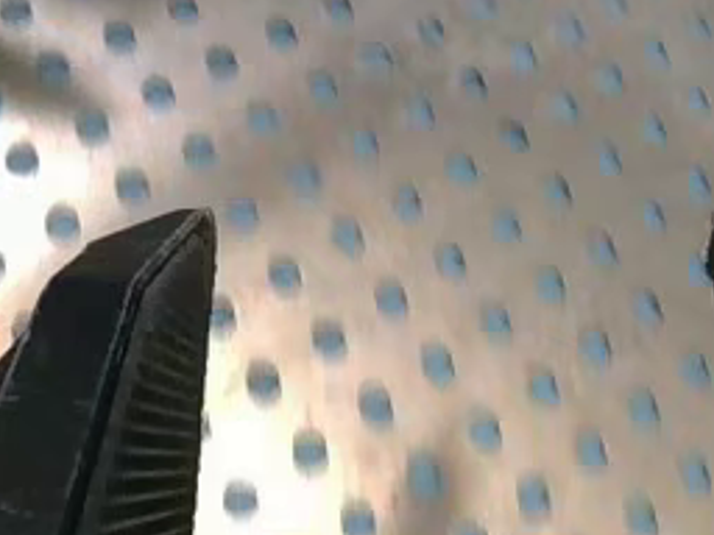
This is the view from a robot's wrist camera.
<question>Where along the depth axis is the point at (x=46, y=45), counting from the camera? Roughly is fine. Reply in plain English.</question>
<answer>The depth of the point at (x=46, y=45) is 8 in.</answer>
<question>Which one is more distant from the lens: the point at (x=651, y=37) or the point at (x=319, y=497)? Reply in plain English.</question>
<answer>Of the point at (x=651, y=37) and the point at (x=319, y=497), the one farther from the camera is the point at (x=651, y=37).</answer>
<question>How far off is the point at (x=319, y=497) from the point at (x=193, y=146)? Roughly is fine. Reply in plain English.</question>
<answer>From the point at (x=193, y=146) to the point at (x=319, y=497) it is 3 in.</answer>
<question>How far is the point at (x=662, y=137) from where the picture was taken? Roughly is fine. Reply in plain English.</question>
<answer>The z-distance from the camera to the point at (x=662, y=137) is 9 in.</answer>
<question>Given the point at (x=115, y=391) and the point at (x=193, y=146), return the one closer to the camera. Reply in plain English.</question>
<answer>Comparing how far the point at (x=115, y=391) and the point at (x=193, y=146) are from the camera, the nearer is the point at (x=115, y=391).</answer>
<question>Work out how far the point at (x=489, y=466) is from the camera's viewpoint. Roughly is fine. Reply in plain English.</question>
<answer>The point at (x=489, y=466) sits 8 in from the camera.</answer>
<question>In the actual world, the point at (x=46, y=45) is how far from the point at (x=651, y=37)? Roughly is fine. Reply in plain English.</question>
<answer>The estimated distance from the point at (x=651, y=37) to the point at (x=46, y=45) is 5 in.</answer>
